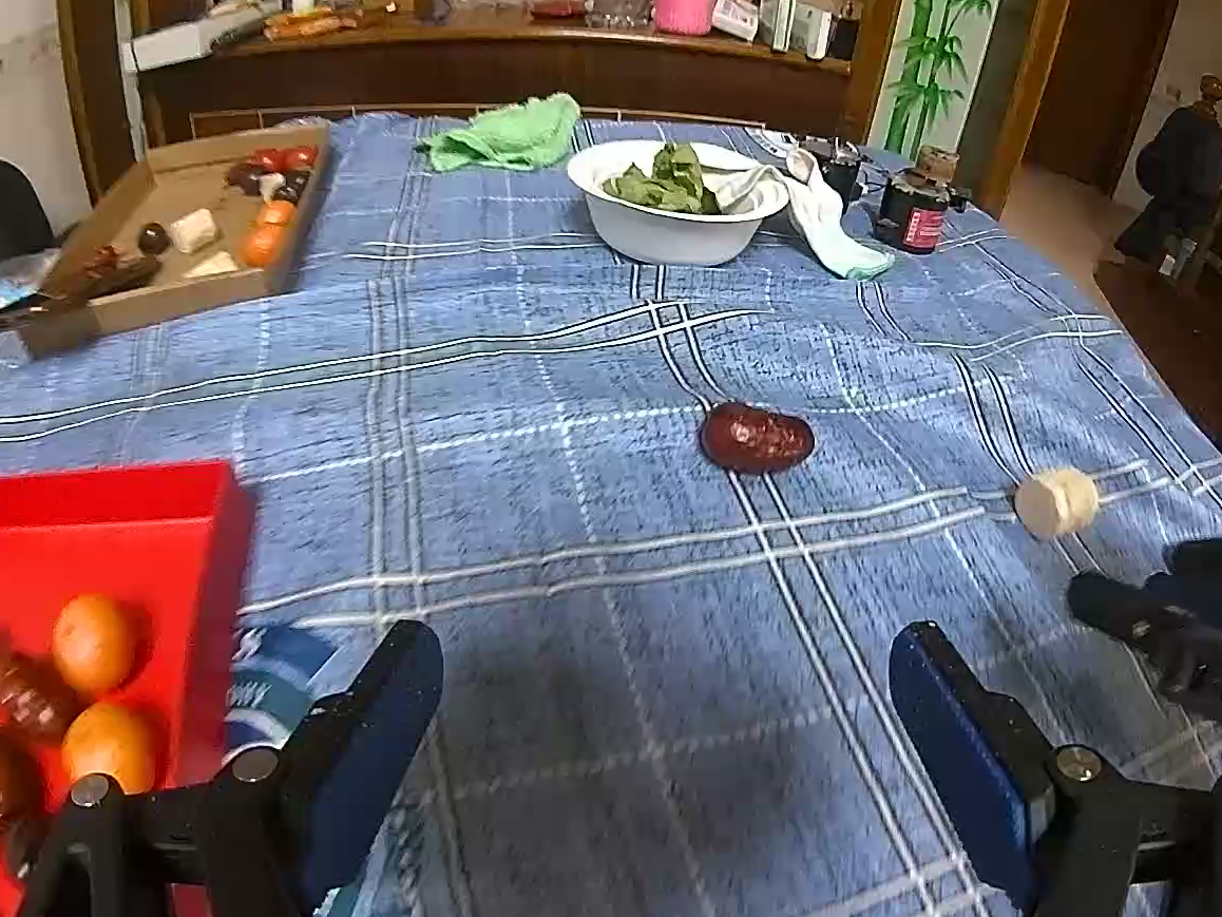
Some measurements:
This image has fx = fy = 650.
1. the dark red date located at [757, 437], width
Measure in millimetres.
30 millimetres
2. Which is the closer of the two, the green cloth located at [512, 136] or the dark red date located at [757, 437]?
The dark red date
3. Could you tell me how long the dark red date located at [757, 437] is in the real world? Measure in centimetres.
5.1 centimetres
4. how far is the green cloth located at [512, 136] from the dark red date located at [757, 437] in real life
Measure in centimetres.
41.5 centimetres
